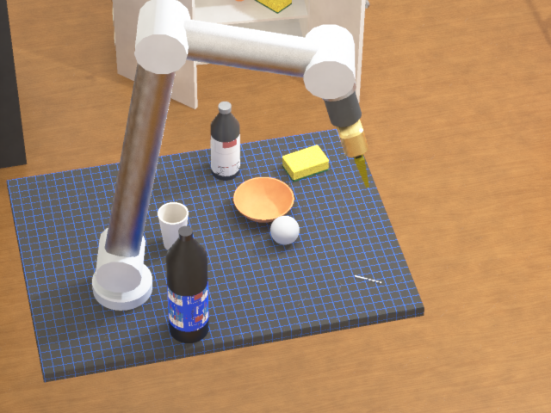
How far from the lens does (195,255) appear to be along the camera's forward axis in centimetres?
366.6

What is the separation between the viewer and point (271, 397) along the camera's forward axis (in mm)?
4931

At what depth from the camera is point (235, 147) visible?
4131 mm

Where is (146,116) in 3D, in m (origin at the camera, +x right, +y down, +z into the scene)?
(-0.259, -0.181, 3.514)

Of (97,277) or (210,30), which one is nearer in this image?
(210,30)

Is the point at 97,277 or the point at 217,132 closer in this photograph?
the point at 97,277

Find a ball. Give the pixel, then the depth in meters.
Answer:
(284, 230), 4.001 meters

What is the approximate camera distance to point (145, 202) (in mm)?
3706

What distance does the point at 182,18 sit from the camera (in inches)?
133.94

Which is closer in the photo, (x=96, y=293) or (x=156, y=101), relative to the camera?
(x=156, y=101)

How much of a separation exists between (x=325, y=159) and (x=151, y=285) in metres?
0.569

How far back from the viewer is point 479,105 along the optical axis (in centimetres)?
580.8

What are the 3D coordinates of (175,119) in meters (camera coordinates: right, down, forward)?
(-0.330, -0.287, 5.743)

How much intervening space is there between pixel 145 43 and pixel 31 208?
2.917 ft

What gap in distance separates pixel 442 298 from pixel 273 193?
1.209 meters

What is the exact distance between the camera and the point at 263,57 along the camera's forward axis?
343.4cm

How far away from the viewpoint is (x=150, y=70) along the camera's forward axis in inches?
134.12

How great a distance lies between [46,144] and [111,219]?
6.360 ft
